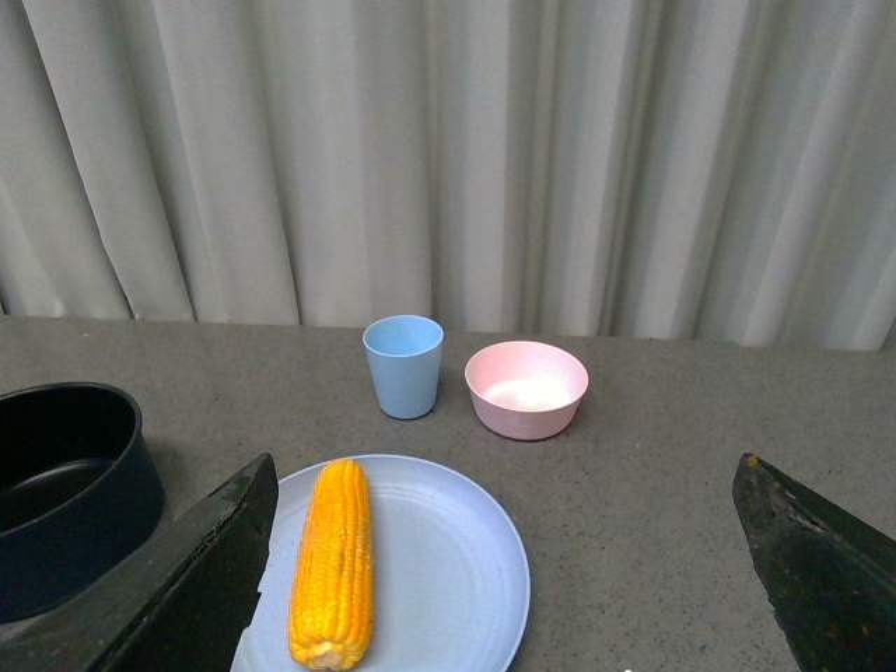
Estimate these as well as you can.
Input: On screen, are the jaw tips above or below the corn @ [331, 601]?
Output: Above.
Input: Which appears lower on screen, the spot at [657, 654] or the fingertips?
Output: The spot at [657, 654].
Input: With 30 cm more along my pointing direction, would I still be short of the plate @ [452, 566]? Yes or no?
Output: No.
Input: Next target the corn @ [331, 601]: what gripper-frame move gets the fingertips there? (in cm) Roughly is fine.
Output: Left: 8 cm / down: 23 cm / forward: 14 cm.
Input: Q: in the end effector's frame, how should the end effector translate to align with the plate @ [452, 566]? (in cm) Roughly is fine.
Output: Left: 1 cm / down: 27 cm.
